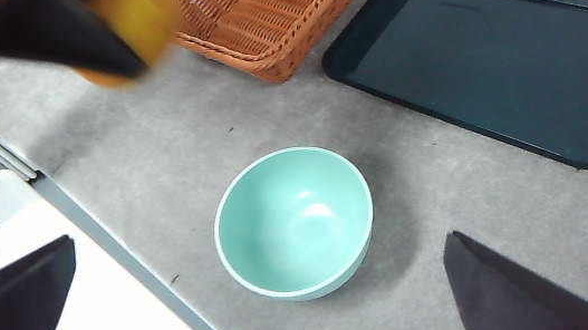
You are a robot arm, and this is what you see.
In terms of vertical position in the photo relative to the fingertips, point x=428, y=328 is further down.
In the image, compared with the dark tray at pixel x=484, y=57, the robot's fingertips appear lower.
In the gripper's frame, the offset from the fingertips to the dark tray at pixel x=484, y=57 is 0.201 meters to the right, 0.032 meters down and 0.339 meters forward.
